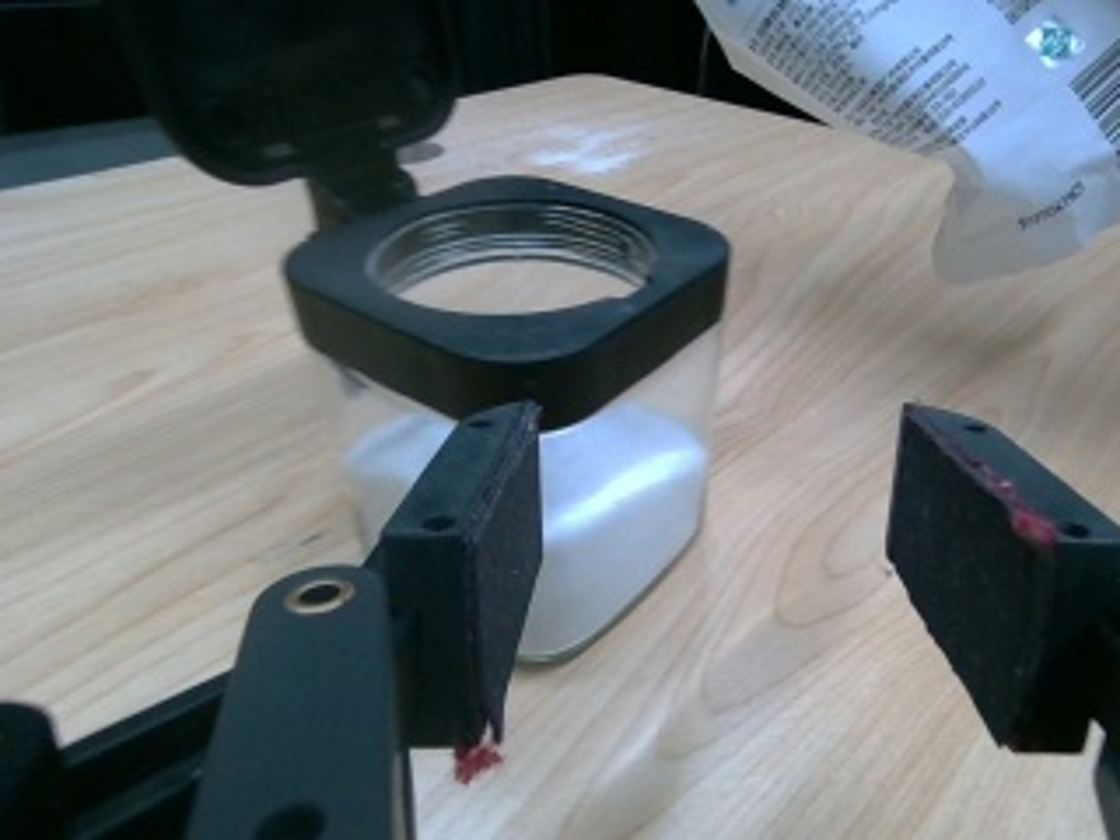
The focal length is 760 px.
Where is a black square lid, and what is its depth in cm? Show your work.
Position in the image: (292, 82)
Edges: (145, 92), (456, 92)
Size in the image = 456 − 145 = 311 px
Real size ≈ 7.0 cm
Depth = focal length × real size ÷ size in the image = 760 × 7.0 ÷ 311 = 17.1 cm
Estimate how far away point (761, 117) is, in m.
0.560
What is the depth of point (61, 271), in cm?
32.1
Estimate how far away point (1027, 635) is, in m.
0.072
